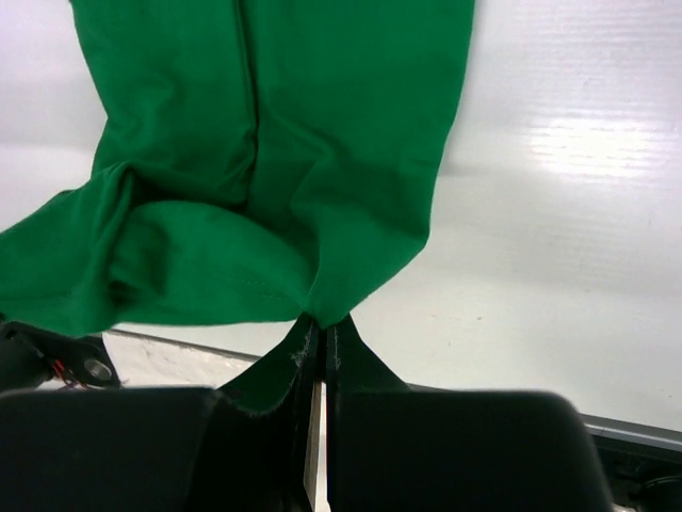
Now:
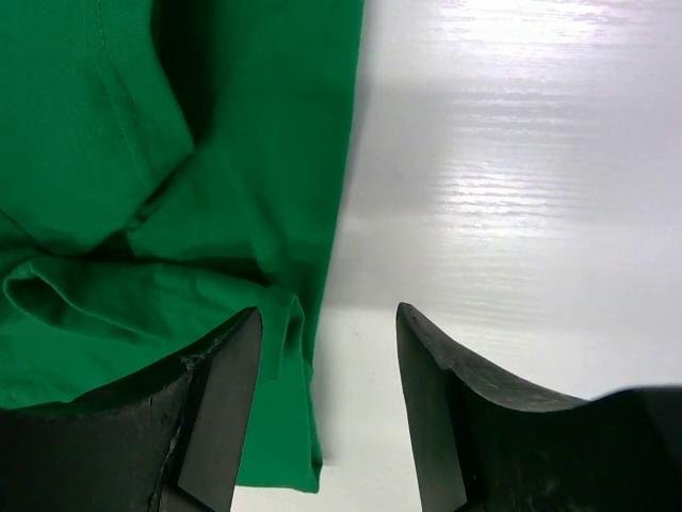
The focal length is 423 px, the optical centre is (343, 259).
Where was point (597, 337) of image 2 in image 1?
out of view
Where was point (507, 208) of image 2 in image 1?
out of view
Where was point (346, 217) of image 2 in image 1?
out of view
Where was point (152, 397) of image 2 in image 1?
on the gripper
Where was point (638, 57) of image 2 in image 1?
out of view
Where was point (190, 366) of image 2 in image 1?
on the gripper
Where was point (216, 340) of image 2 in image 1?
on the gripper
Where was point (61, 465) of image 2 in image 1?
on the gripper
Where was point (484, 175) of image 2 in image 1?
out of view
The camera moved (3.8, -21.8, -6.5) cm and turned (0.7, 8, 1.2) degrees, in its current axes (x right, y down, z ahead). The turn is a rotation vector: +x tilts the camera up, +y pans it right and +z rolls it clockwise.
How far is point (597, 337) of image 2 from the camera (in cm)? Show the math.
Match in image 1: out of view, so can't triangulate
Depth ≈ 20.4 cm
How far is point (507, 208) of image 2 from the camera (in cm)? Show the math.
Match in image 1: out of view, so can't triangulate
Depth ≈ 17.3 cm
